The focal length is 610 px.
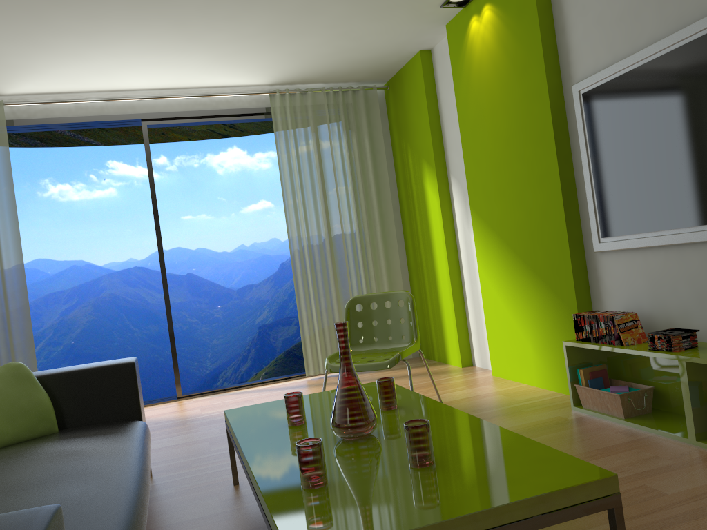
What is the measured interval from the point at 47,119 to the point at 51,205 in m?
6.08

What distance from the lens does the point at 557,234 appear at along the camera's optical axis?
141 inches

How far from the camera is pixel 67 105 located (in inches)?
200

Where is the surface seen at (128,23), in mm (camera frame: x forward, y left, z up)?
(3836, 1408, 1516)

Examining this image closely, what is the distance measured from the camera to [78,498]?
1.78 metres

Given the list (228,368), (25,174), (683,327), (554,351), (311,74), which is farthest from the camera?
(228,368)

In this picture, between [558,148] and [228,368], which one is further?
[228,368]

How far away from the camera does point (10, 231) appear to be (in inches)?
189

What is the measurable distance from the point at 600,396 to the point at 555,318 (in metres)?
0.68

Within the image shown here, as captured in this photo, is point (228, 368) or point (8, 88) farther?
point (228, 368)

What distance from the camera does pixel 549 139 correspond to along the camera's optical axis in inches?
139

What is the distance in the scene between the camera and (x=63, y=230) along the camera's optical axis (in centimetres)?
1055

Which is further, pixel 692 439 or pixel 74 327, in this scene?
pixel 74 327

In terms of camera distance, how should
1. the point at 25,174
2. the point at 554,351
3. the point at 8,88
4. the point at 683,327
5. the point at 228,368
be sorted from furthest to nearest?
the point at 228,368 > the point at 25,174 > the point at 8,88 > the point at 554,351 > the point at 683,327

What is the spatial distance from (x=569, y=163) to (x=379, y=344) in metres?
1.54

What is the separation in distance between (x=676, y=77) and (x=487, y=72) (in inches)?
60.3

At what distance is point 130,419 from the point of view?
294cm

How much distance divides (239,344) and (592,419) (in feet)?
29.6

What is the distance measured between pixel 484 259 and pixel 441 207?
0.76 m

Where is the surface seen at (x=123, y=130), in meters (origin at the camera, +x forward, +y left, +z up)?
(11.05, 4.14, 2.44)

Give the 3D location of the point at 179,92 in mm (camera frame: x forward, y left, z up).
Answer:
(5293, 1507, 1495)

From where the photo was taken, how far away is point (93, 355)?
1064cm

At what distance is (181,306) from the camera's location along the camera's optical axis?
11235 millimetres
